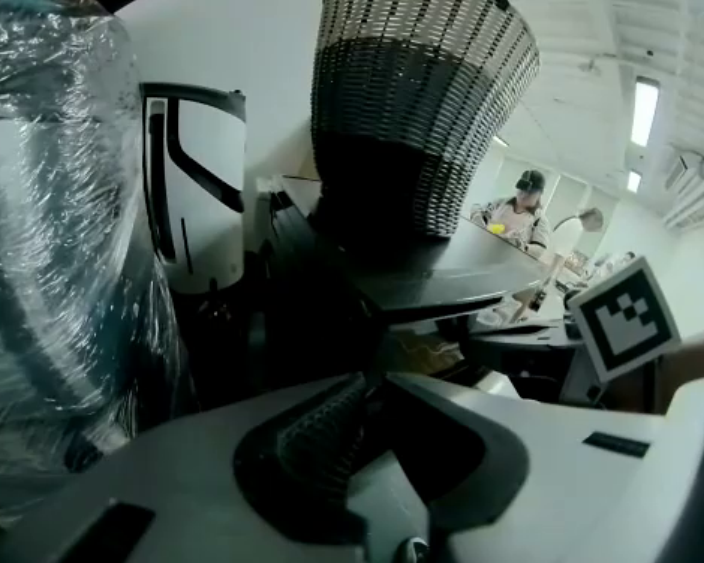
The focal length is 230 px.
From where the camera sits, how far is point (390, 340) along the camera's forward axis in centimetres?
20.5

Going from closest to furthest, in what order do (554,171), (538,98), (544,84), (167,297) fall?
(167,297) → (544,84) → (538,98) → (554,171)

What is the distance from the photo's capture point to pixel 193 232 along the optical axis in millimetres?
802

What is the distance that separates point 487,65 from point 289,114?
4.211 feet

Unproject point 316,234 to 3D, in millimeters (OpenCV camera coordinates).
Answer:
(-47, -62, 293)

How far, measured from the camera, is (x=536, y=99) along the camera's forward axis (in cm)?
189.6

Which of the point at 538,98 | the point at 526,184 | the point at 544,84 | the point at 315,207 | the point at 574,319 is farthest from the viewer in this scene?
the point at 538,98

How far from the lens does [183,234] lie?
0.778m

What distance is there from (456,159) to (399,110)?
12.8cm

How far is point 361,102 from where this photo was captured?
0.276 m

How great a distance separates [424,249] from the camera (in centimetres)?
33.5

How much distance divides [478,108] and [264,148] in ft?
4.245

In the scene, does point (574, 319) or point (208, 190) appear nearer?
point (574, 319)

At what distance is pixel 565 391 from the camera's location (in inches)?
5.21

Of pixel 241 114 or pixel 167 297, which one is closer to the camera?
pixel 167 297

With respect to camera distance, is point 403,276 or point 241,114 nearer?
point 403,276

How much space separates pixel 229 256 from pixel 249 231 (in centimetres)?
23.5

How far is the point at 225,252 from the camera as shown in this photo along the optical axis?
929mm

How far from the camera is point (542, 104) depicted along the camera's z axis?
6.303ft

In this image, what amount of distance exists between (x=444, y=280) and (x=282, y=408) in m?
0.231

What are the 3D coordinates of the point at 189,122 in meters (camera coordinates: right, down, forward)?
(-0.573, -0.530, 0.582)

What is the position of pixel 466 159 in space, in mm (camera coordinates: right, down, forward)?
(198, -211, 329)

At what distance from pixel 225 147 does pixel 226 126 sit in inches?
3.10
